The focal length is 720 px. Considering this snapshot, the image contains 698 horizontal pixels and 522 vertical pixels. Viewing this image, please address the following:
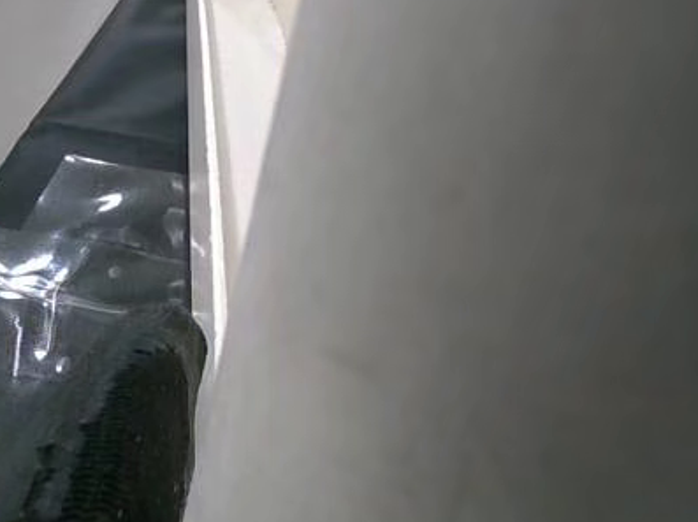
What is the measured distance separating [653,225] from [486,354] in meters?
0.013

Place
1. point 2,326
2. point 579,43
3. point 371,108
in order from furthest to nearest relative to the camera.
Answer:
point 2,326 > point 371,108 > point 579,43

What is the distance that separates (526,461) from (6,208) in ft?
0.708

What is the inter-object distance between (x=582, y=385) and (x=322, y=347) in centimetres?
1.9

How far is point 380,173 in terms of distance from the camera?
2.49 inches

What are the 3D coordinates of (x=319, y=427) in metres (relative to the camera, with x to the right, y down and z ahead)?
(-0.002, 0.013, 0.056)

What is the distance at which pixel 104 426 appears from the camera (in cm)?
6.4

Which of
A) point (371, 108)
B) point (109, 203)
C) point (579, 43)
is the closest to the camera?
point (579, 43)

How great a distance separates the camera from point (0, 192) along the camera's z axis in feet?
0.757

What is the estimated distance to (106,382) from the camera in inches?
2.74

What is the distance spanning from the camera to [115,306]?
0.201 meters

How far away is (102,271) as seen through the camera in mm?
210

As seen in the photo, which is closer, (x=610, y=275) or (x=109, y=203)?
(x=610, y=275)

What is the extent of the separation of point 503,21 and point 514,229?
1.3cm

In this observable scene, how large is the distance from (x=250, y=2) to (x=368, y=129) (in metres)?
0.353

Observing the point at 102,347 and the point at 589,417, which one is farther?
the point at 102,347

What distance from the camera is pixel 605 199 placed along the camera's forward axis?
0.043 m

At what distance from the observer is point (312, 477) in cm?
5.6

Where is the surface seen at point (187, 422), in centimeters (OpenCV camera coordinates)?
(-1.9, 1.9, 8.6)

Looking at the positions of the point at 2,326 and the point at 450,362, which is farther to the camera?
the point at 2,326

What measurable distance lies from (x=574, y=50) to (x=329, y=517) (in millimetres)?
38

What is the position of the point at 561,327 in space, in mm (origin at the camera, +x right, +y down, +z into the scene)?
(13, 4, 45)

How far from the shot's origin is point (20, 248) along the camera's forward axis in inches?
8.24
